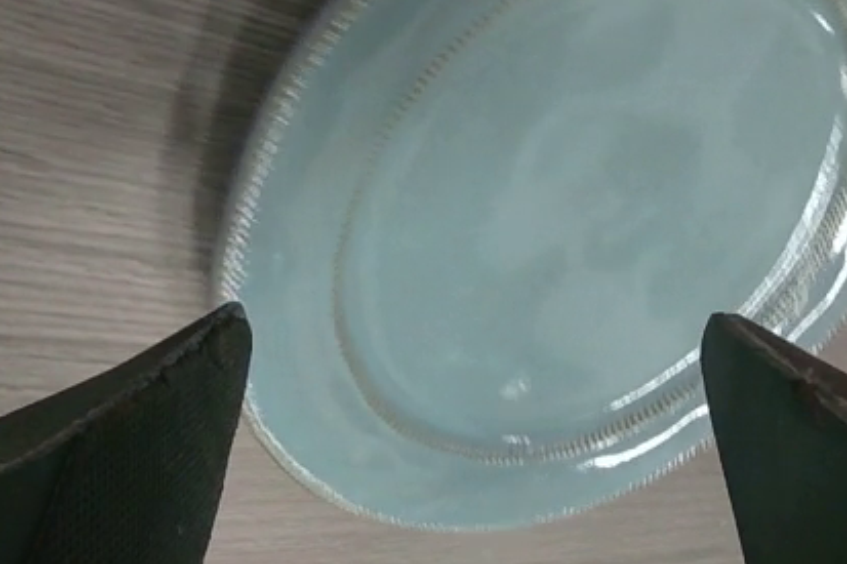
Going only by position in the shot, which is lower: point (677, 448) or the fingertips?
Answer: Point (677, 448)
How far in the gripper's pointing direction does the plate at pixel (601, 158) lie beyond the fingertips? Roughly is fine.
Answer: About 7 cm
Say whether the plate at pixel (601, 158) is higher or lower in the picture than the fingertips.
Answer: Higher
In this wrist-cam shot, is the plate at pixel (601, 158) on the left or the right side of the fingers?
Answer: Right
